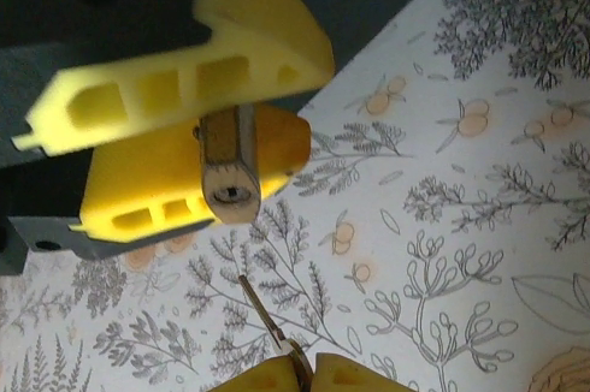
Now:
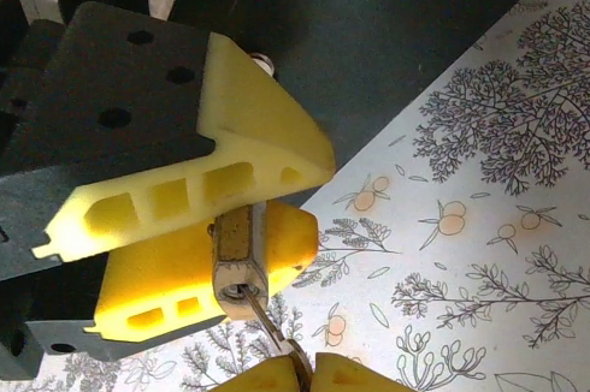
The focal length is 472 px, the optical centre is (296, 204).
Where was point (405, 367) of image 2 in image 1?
[415, 273]
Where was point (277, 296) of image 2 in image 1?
[283, 205]
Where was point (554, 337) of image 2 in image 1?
[580, 238]
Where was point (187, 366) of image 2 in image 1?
[191, 277]
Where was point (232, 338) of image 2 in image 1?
[237, 249]
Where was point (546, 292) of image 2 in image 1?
[574, 192]
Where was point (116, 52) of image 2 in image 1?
moved
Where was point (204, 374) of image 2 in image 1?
[208, 285]
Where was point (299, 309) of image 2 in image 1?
[305, 218]
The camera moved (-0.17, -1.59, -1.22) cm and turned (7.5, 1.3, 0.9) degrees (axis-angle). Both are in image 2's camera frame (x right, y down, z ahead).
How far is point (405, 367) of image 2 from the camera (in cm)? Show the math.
Same point in image 1: (415, 273)
Lens distortion: small
Corrected for the turn = (415, 273) rotated by (-7.5, -1.3, -0.9) degrees = (408, 335)
Parallax in y = 335 - 367 = -32 px
Pixels from centre = 335 - 204 = 131 px
Depth = (focal length × move down - pixels from centre × move ahead) / parallax = (472 × (-1.59) - 131 × (-1.22)) / (-32) = (-750.48 - (-159.82)) / (-32) = -590.66 / (-32) = 18.5 cm
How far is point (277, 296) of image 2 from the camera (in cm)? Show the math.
Same point in image 1: (283, 205)
Lens distortion: small
Corrected for the turn = (283, 205) rotated by (-7.5, -1.3, -0.9) degrees = (273, 267)
Parallax in y = 267 - 296 = -29 px
Pixels from centre = 267 - 204 = 63 px
Depth = (focal length × move down - pixels from centre × move ahead) / parallax = (472 × (-1.59) - 63 × (-1.22)) / (-29) = (-750.48 - (-76.86)) / (-29) = -673.62 / (-29) = 23.2 cm
